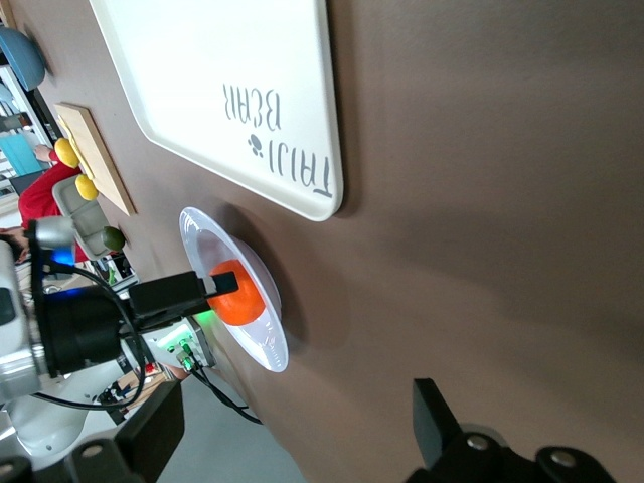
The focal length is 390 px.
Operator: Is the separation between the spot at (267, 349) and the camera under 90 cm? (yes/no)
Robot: yes
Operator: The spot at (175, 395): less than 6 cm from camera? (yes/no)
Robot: no
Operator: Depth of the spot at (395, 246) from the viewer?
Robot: 24.5 cm
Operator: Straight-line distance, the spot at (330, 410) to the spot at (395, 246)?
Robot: 31.7 cm
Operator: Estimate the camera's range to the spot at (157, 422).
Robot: 12.5 cm
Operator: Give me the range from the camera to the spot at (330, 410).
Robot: 48.3 cm
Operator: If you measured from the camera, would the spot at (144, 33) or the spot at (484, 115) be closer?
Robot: the spot at (484, 115)
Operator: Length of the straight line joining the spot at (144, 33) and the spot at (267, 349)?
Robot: 36.4 cm
